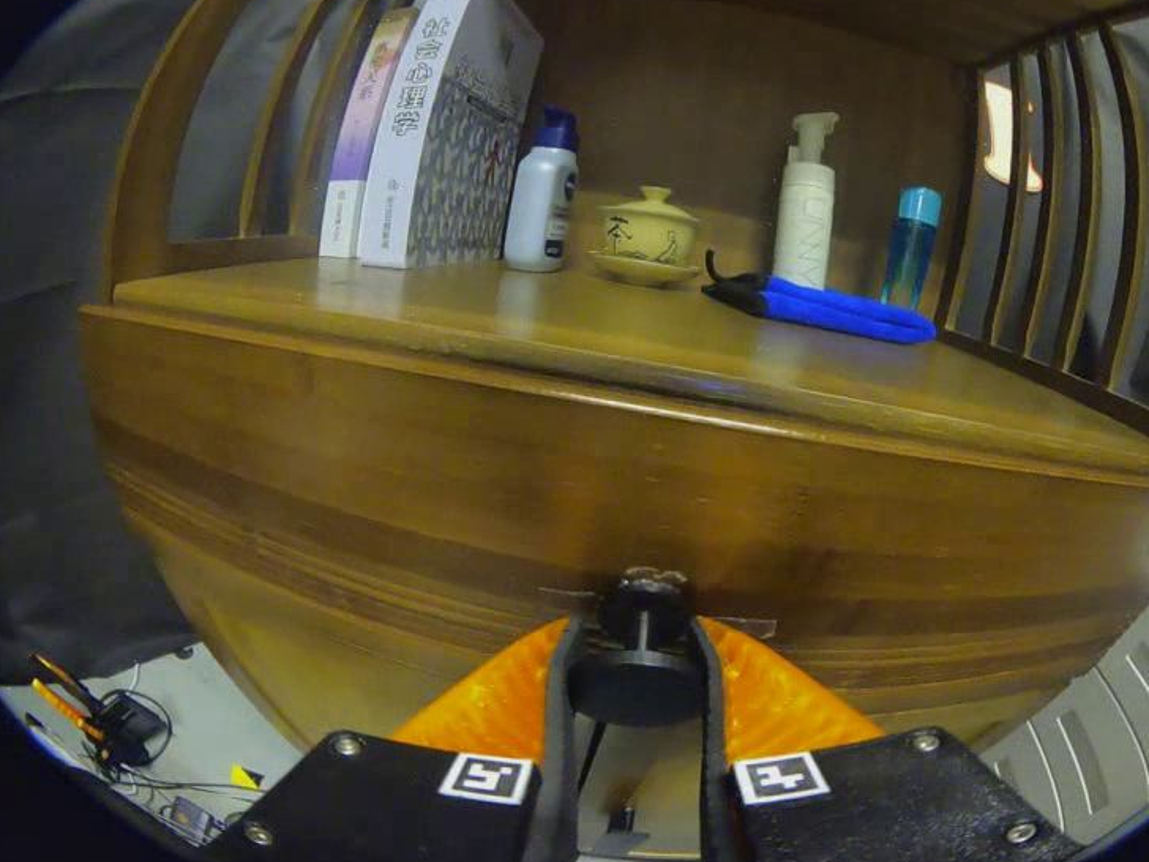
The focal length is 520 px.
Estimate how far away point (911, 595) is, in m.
0.148
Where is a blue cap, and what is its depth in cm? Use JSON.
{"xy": [557, 131], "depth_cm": 30.8}
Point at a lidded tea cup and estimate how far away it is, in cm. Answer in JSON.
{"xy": [649, 237], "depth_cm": 33.6}
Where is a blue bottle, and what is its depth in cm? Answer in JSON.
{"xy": [911, 245], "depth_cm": 35.2}
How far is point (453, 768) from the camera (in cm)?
6.2
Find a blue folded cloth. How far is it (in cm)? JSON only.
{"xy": [832, 308], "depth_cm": 30.1}
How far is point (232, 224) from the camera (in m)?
0.220
